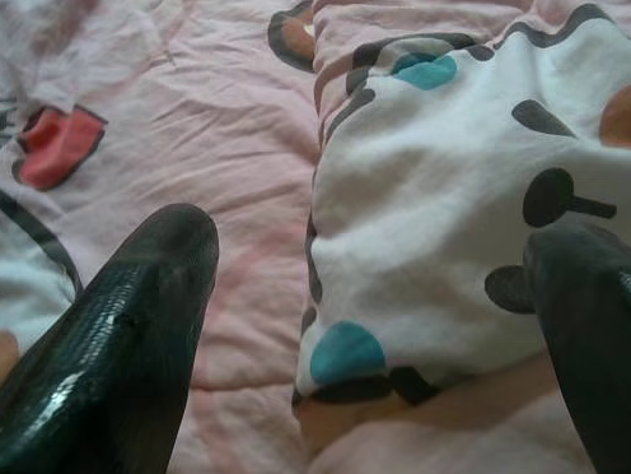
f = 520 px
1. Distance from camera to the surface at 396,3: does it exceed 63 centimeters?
no
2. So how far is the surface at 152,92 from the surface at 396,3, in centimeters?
~17.3 centimeters
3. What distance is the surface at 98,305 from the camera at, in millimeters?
~66 millimeters
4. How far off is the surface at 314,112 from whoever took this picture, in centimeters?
~27.7 centimeters
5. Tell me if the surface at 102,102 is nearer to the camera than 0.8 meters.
yes
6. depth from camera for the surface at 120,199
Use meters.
~0.303 meters
